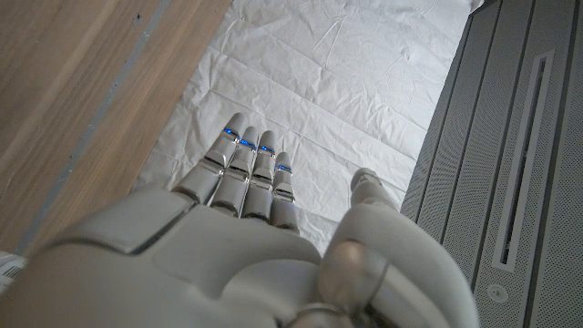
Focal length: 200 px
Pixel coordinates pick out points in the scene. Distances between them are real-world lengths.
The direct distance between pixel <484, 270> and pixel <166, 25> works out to 1555 mm.
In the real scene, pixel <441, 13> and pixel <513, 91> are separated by 858 mm, point to point.
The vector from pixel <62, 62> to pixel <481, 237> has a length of 1608 mm.
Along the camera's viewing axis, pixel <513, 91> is 1229 mm out.
